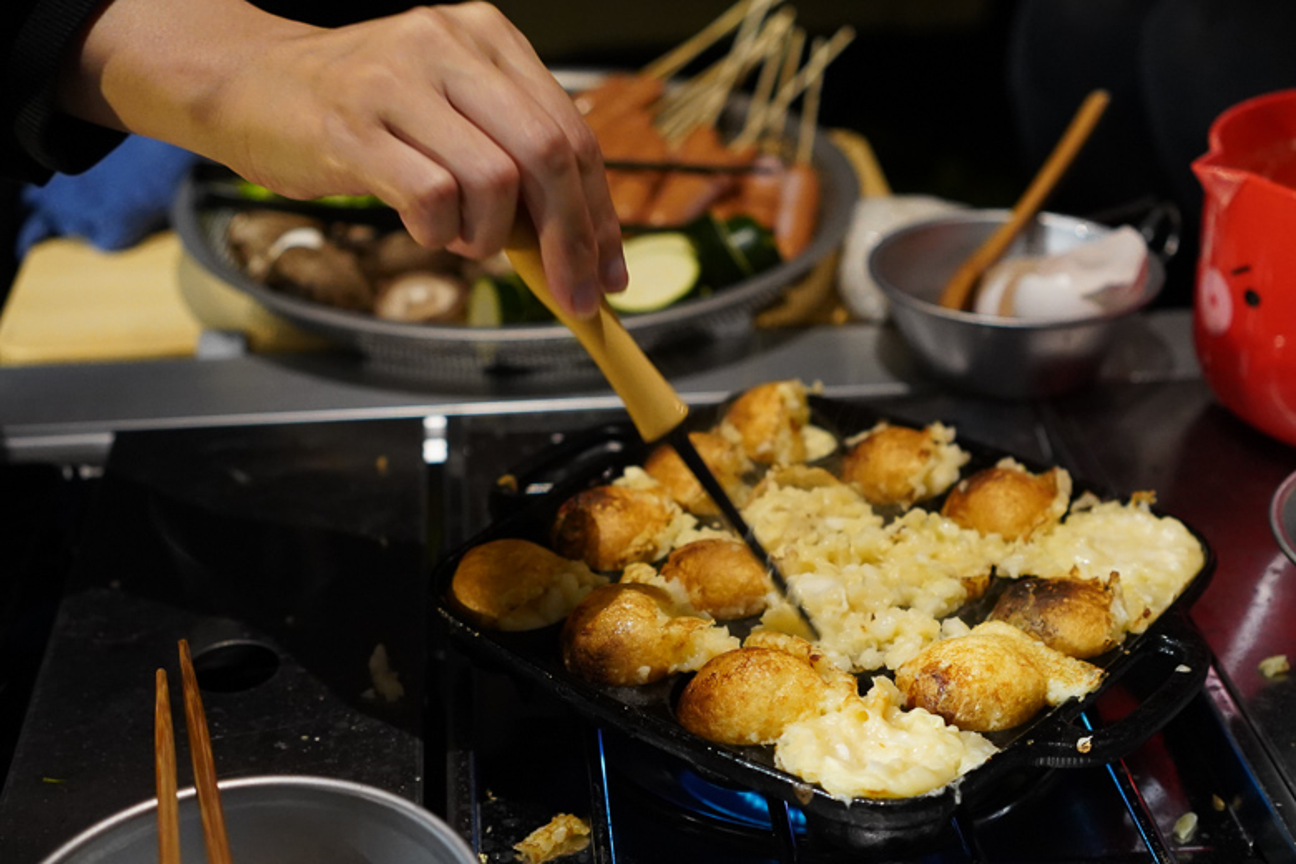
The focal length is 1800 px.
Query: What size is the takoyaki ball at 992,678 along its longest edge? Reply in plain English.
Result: The object referred to as the takoyaki ball at 992,678 is roughly 52 millimeters long.
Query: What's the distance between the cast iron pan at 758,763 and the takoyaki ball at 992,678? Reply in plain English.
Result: The segment joining the cast iron pan at 758,763 and the takoyaki ball at 992,678 has a length of 64 millimeters.
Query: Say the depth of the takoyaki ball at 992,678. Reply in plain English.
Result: Along the camera's viewing axis, the takoyaki ball at 992,678 is 448 millimeters out.
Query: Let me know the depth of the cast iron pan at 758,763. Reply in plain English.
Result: The estimated depth of the cast iron pan at 758,763 from the camera is 432 millimeters.
